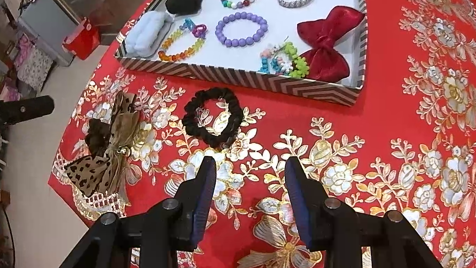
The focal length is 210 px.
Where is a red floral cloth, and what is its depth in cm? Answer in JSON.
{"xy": [427, 143], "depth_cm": 16.2}
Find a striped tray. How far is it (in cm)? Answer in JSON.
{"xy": [336, 93], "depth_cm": 18.2}
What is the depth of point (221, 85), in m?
0.244
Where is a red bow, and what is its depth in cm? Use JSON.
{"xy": [326, 65], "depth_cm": 19.7}
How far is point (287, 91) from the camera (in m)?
0.212
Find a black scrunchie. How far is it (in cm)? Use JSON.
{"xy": [228, 135], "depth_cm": 20.7}
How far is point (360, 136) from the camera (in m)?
0.186
